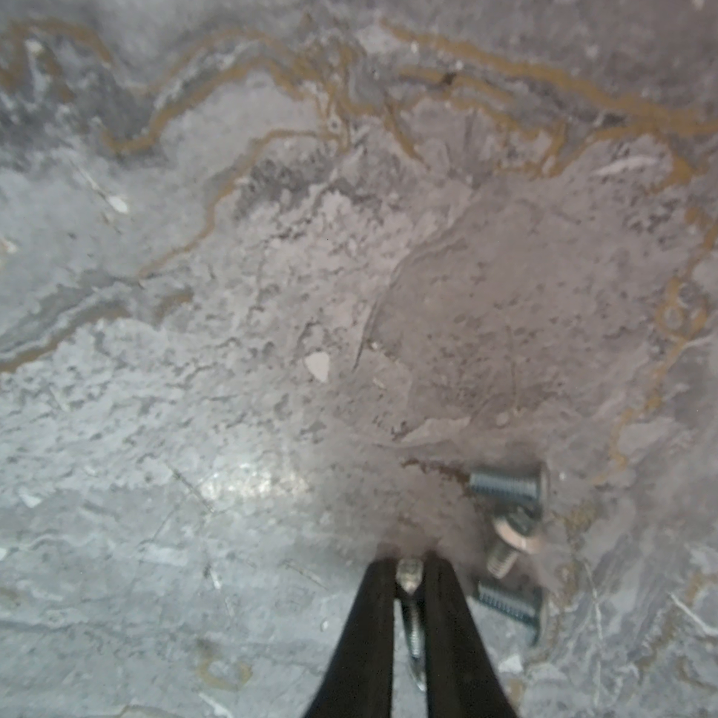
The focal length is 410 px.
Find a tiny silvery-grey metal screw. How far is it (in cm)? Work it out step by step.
Location: (522, 605)
Edge pixels: (490, 579), (545, 622)
Size in the image = √((545 - 490)² + (622 - 579)²) = 70 px
Real size ≈ 1.8 cm
Depth = focal length · real size / size in the image = 410 · 1.8 / 70 = 10.5 cm
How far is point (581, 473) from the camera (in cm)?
9.0
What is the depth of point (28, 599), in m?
0.104
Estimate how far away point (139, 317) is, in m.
0.083
